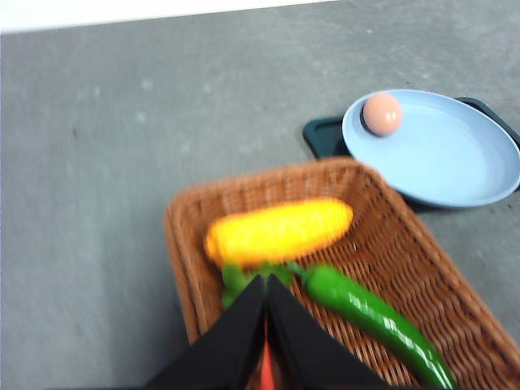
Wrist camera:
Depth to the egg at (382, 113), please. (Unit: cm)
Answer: About 45.0 cm
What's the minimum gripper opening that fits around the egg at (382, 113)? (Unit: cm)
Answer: About 4.9 cm
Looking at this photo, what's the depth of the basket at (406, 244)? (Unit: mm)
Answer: About 306 mm
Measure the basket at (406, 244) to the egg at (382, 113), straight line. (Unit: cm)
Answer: About 20.3 cm
